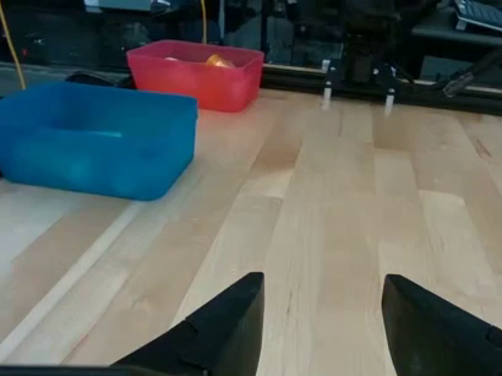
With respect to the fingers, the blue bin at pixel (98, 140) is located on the left.
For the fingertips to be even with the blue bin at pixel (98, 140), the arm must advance 25.2 centimetres.
